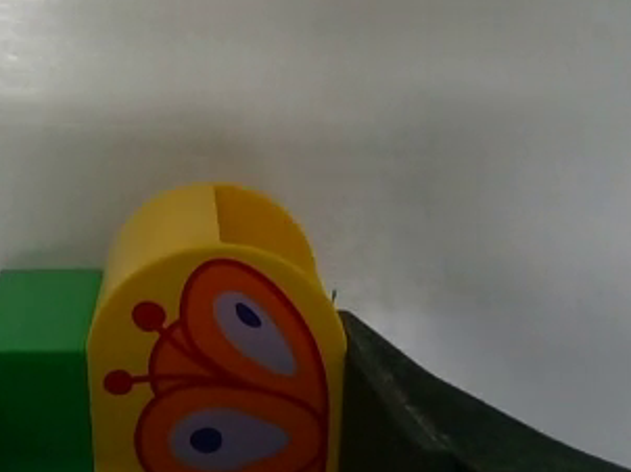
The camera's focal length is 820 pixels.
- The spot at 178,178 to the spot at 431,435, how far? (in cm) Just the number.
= 8.9
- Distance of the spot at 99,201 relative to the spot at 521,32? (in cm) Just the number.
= 9.0
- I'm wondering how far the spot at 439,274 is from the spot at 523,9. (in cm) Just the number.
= 5.6
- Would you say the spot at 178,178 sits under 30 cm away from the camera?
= Yep
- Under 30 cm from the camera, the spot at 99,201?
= Yep
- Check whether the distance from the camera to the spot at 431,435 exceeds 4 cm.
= Yep
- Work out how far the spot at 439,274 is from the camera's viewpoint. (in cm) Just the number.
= 18.2
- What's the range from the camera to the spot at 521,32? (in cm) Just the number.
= 17.0
